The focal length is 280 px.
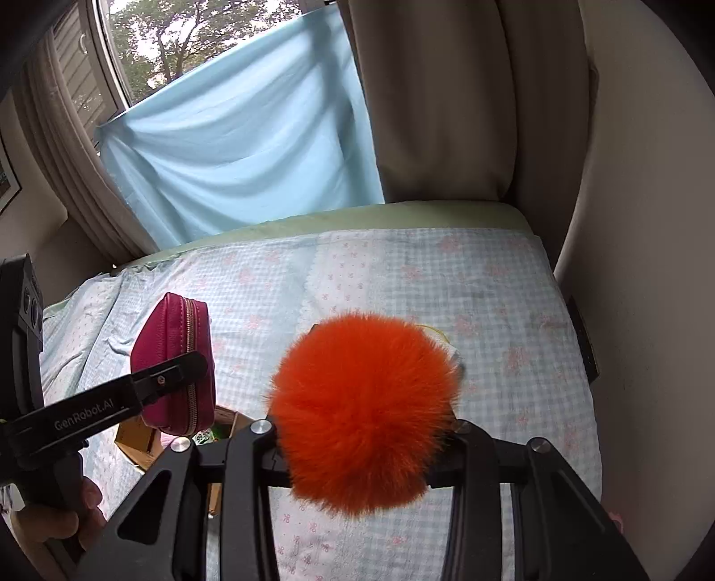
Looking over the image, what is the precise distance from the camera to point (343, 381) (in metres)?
0.078

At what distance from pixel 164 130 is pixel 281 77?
21.93 inches

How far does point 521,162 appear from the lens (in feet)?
1.776

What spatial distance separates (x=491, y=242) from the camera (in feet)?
1.831

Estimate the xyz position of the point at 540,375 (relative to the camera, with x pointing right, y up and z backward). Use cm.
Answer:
(30.2, -11.4, -37.1)

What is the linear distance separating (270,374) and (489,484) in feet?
1.637

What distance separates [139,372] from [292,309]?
0.475 meters

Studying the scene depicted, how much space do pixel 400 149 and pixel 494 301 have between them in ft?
1.453

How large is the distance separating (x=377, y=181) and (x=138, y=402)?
3.152 feet

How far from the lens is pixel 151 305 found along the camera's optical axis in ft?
2.447

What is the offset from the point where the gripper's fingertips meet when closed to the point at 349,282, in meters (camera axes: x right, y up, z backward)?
(-0.018, 0.088, -0.458)

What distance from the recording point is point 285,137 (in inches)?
31.52

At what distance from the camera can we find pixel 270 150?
0.842 m

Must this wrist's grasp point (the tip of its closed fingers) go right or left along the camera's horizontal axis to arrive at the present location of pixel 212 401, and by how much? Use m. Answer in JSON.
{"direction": "left", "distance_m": 0.098}

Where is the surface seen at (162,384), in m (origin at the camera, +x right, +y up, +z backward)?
(-0.108, -0.043, -0.120)

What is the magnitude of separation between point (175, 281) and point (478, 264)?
2.970 ft

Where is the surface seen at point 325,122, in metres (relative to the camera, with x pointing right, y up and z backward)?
(-0.106, 0.604, -0.753)

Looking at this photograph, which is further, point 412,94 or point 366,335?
point 412,94

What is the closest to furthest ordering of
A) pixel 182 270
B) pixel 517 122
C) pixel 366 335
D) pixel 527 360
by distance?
pixel 366 335 → pixel 527 360 → pixel 517 122 → pixel 182 270

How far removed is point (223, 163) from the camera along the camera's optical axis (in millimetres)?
881

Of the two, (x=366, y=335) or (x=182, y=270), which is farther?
(x=182, y=270)

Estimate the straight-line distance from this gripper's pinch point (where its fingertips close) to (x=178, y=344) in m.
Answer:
0.123

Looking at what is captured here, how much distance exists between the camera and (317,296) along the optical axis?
1.922 ft

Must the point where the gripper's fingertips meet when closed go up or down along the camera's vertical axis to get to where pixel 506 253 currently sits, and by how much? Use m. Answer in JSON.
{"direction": "up", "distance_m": 0.154}

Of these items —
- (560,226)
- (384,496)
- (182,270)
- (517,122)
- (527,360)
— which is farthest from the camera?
(182,270)

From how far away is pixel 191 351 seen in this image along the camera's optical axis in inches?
5.87
